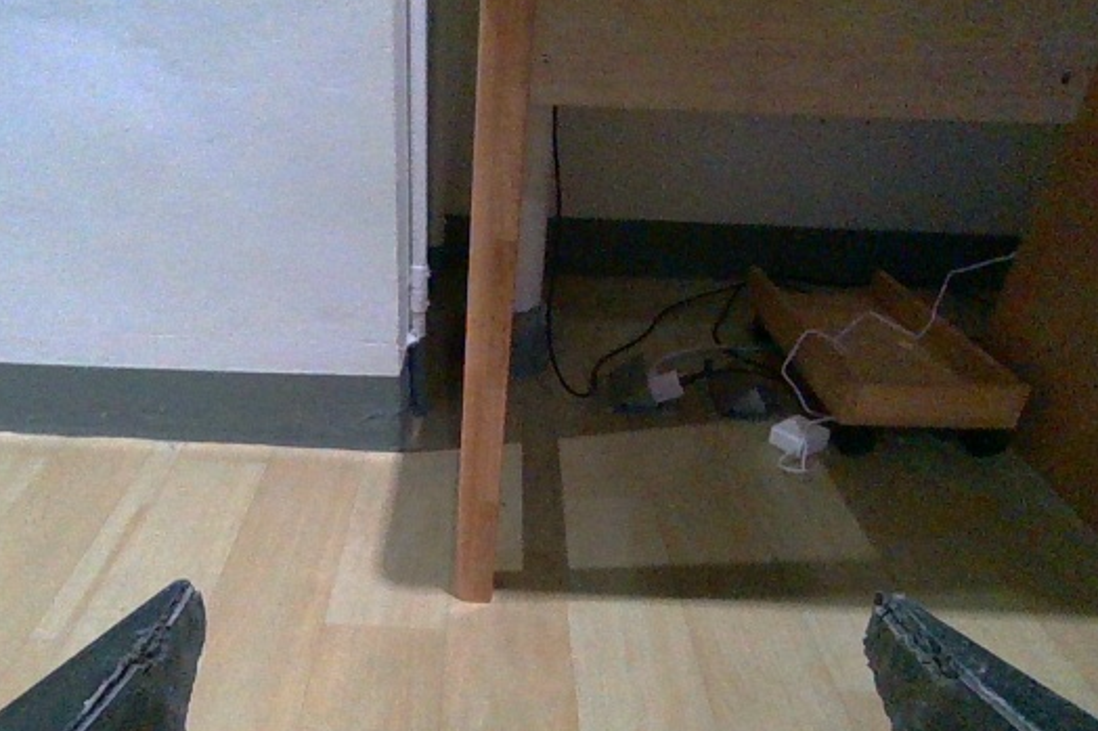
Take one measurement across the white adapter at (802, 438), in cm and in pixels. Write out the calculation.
Physical span ≈ 7.7 cm
Edges: (771, 428), (826, 447)
Apparent span = √((826 − 771)² + (447 − 428)²) = 58 px
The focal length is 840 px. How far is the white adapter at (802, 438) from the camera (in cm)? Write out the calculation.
Distance from the camera = focal length × physical span ÷ apparent span = 840 × 7.7 ÷ 58 = 111.5 cm
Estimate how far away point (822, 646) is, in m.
0.83
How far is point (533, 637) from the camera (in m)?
0.83
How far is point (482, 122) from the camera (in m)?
0.63
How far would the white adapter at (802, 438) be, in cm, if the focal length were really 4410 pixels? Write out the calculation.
Distance from the camera = focal length × physical span ÷ apparent span = 4410 × 7.7 ÷ 58 = 585.5 cm
